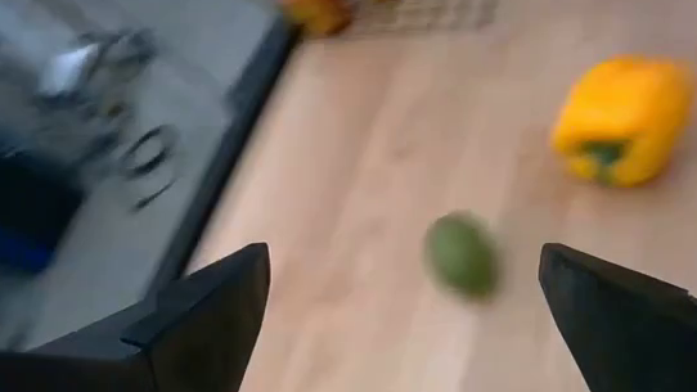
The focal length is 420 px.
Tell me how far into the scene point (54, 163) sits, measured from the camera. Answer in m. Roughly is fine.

2.3 m

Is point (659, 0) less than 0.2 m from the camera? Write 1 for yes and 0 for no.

0

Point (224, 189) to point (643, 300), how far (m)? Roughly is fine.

0.4 m

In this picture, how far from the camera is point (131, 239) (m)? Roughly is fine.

1.9 m

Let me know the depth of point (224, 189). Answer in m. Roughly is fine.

0.5 m

